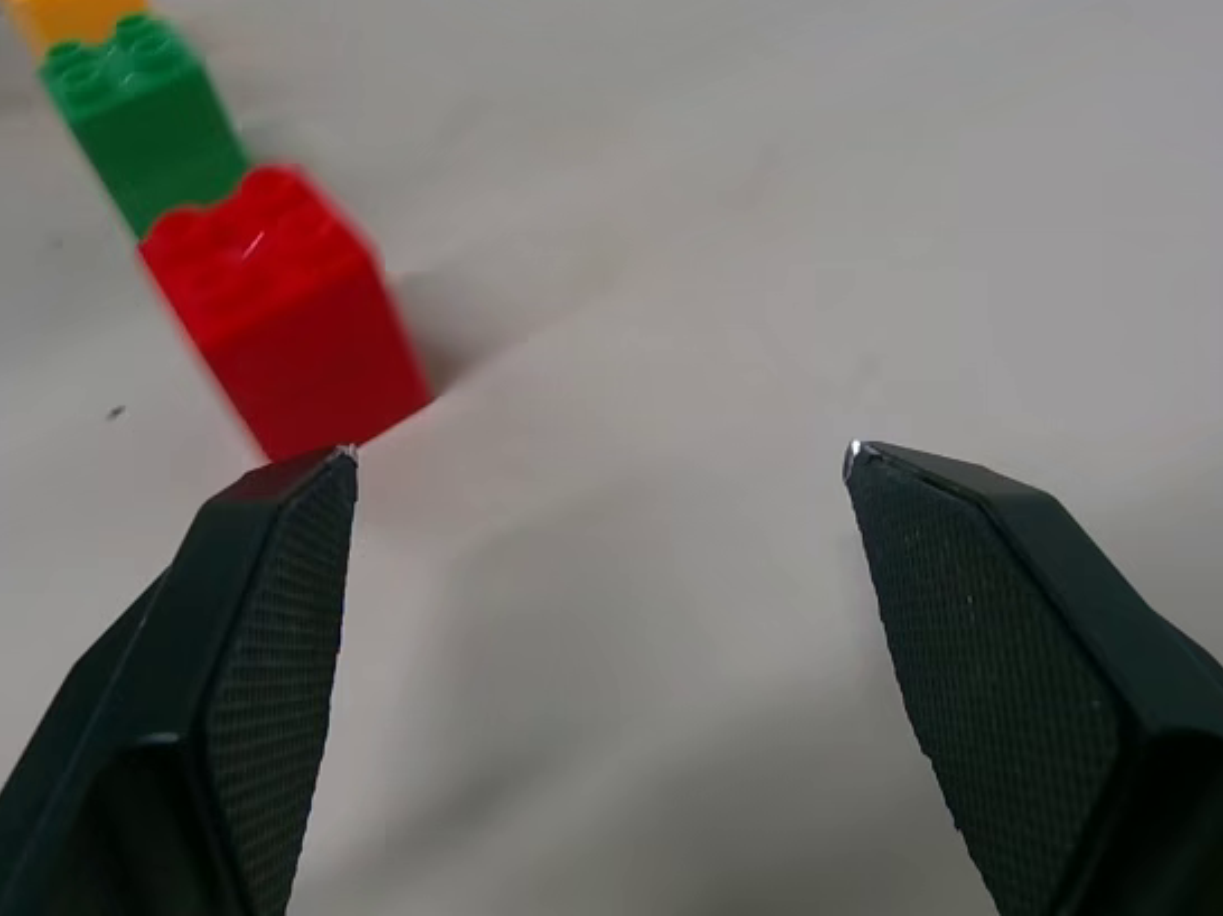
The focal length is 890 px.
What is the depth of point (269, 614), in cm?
7.1
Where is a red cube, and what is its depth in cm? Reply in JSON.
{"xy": [272, 283], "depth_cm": 13.1}
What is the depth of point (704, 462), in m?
0.14
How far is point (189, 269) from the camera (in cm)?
13.4
